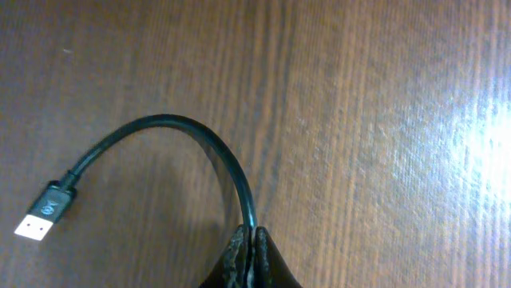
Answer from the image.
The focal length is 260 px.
From end to end, how long is the USB plug at column 53, row 201?
A) 33 millimeters
B) 49 millimeters
C) 73 millimeters
D) 109 millimeters
Answer: A
the USB plug at column 53, row 201, width
No need to be exact.
Answer: 16 millimeters
